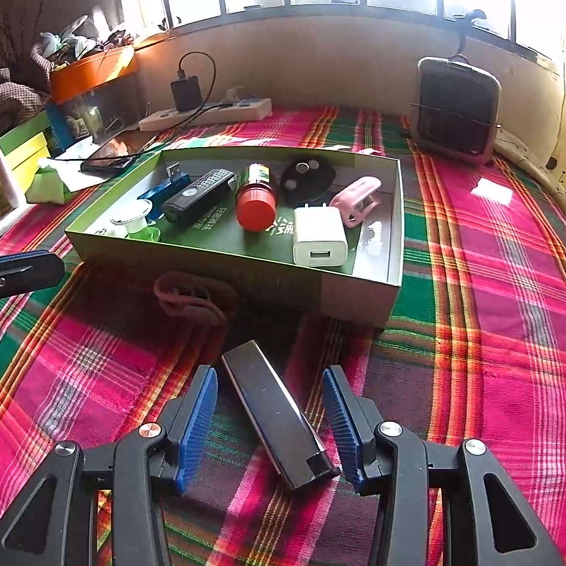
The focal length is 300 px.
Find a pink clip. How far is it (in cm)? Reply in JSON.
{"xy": [357, 198], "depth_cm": 19.2}
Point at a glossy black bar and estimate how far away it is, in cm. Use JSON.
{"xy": [273, 414], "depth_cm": 12.0}
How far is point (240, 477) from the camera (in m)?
0.11
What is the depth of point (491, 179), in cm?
26.4
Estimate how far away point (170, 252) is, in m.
0.16
